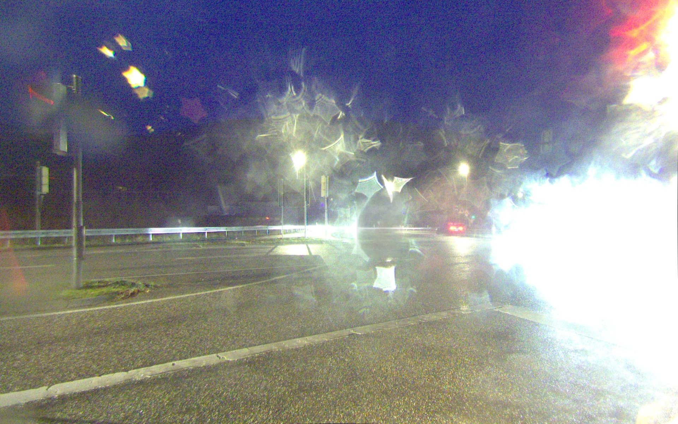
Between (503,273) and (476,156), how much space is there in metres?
27.4

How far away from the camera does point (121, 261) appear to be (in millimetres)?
9712

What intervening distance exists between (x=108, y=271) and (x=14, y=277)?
1.71 metres

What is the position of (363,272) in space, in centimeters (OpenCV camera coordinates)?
(55, 139, 865)

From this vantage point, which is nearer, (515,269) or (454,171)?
(515,269)

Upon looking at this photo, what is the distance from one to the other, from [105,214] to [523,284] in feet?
75.6

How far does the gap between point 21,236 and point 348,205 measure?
49387mm

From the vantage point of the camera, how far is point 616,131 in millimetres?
16817

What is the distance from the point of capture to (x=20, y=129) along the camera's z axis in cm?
572

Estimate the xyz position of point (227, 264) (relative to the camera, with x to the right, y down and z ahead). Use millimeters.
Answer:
(-3106, 1296, 9458)

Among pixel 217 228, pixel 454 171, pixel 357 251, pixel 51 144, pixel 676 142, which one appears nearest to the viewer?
pixel 51 144

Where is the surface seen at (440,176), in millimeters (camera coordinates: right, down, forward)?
(9944, -3652, 35052)

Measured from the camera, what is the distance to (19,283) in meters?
5.97

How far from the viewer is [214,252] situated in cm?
1192

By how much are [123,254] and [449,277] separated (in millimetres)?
10116

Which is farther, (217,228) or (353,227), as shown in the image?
(353,227)

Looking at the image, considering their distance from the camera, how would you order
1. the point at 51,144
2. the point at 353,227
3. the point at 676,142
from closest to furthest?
the point at 51,144
the point at 676,142
the point at 353,227

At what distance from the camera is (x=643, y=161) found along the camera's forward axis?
16252mm

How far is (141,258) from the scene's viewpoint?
10456 mm

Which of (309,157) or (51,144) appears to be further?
(309,157)

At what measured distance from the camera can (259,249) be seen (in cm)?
1323

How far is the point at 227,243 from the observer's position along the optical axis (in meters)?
15.4

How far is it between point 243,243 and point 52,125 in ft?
33.2
